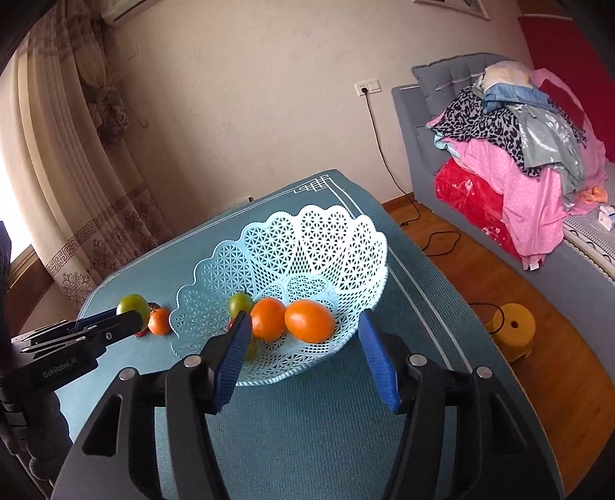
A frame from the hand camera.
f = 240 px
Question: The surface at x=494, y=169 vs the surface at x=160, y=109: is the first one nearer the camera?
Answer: yes

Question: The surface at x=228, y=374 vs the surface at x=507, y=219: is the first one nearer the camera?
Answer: yes

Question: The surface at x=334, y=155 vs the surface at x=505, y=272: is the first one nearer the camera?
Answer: no

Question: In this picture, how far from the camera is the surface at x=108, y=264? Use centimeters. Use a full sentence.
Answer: Relative to the camera, the surface at x=108, y=264 sits at a depth of 70.0 cm.

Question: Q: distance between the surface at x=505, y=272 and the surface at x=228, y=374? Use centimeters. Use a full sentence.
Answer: The straight-line distance between the surface at x=505, y=272 and the surface at x=228, y=374 is 133.3 cm.

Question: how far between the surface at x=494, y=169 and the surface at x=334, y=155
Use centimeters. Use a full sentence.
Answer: Between the surface at x=494, y=169 and the surface at x=334, y=155, the distance is 97.5 cm.

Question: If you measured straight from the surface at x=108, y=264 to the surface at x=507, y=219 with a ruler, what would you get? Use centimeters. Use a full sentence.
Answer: The distance from the surface at x=108, y=264 to the surface at x=507, y=219 is 170.5 cm.

